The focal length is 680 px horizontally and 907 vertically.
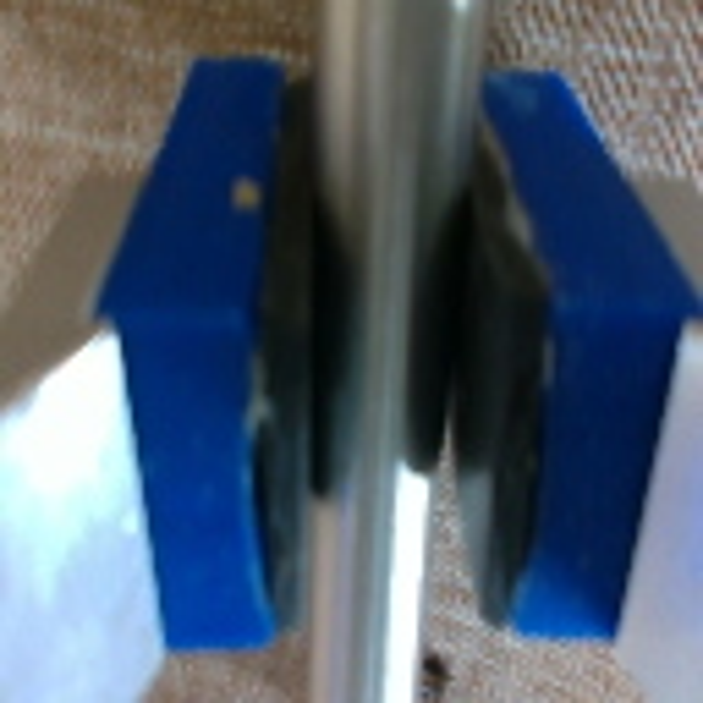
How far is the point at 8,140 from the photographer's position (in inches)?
19.11
